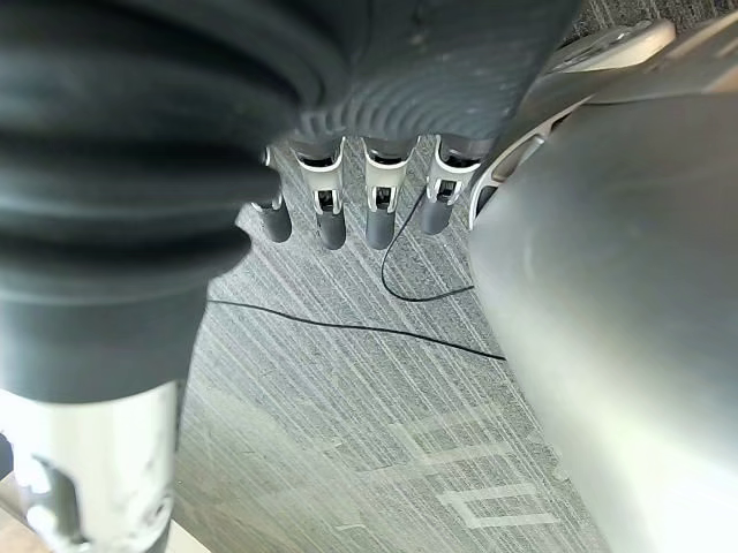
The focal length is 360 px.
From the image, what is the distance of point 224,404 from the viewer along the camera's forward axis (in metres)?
1.051

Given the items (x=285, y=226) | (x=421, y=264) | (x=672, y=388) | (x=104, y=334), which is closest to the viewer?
(x=104, y=334)

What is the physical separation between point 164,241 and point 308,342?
832mm

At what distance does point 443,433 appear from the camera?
3.004ft

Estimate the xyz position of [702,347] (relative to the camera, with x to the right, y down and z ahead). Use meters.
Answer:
(0.127, 0.018, 0.131)

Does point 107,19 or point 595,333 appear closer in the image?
point 107,19

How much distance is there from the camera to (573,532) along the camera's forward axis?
0.964 meters

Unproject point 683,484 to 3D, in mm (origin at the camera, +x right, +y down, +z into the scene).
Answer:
(113, 64, 123)

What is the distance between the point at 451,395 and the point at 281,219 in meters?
0.758

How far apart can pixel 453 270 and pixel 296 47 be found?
2.256 feet

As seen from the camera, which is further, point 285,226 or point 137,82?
point 285,226

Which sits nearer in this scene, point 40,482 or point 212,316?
point 40,482

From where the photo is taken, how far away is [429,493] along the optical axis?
40.69 inches

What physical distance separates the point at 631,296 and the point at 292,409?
0.940m

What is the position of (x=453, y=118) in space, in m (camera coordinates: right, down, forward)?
(0.025, -0.044, 0.090)

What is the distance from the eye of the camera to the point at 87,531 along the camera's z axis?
7.4cm

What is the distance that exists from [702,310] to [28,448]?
20.6cm

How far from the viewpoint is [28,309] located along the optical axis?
57 millimetres

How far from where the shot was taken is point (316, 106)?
0.234ft

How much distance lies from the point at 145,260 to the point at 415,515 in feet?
4.114

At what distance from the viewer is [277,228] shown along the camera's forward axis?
0.208 m

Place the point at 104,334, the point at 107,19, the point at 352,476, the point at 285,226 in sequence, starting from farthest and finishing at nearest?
1. the point at 352,476
2. the point at 285,226
3. the point at 104,334
4. the point at 107,19

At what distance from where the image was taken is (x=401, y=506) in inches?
42.94
